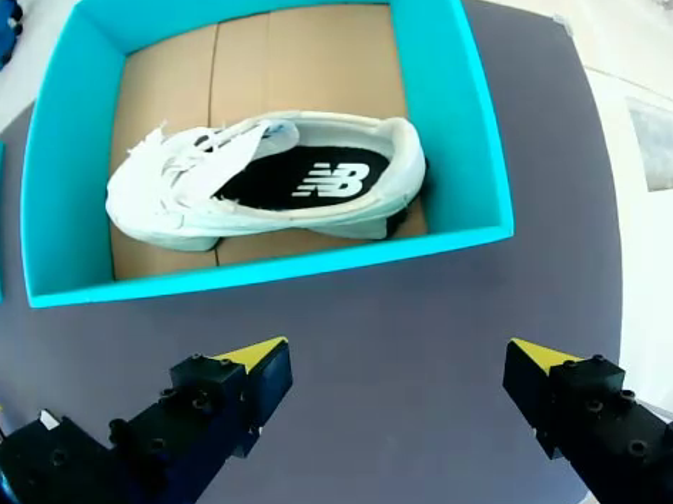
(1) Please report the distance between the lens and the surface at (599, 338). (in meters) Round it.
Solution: roughly 0.29m
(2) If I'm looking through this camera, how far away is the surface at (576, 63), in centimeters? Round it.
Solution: roughly 28cm
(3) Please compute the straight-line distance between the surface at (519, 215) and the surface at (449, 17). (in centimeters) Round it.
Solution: roughly 23cm
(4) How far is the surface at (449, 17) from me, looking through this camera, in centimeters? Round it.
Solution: roughly 15cm
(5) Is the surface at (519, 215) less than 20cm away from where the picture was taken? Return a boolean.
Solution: false
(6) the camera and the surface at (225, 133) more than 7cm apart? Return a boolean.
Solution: true
